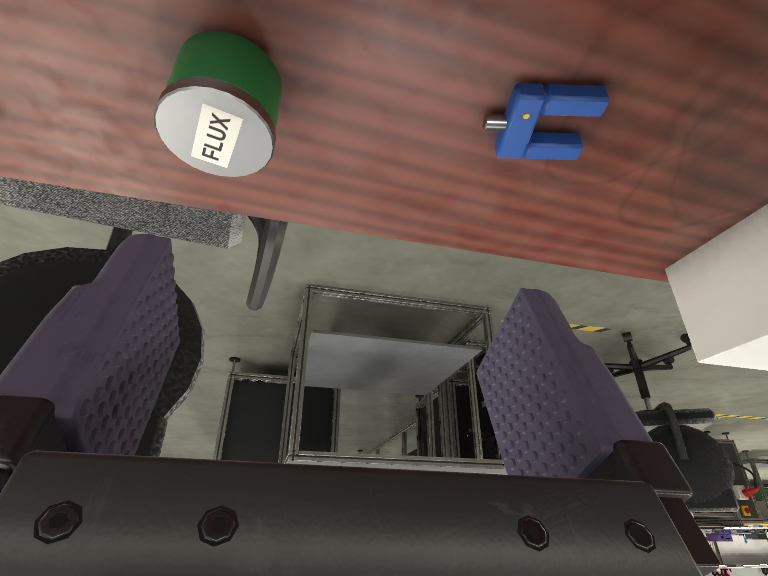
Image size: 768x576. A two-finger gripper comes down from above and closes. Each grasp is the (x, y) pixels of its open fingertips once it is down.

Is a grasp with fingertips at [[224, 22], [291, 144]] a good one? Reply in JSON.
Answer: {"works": true}

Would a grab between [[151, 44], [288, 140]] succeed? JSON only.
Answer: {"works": true}

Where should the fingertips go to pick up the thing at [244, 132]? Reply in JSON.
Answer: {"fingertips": [[145, 67], [296, 127]]}

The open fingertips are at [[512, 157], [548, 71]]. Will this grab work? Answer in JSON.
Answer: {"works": true}

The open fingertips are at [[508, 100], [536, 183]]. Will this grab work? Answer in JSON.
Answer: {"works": false, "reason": "finger_hits_object"}

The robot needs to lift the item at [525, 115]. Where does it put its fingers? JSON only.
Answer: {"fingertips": [[520, 160], [556, 68]]}

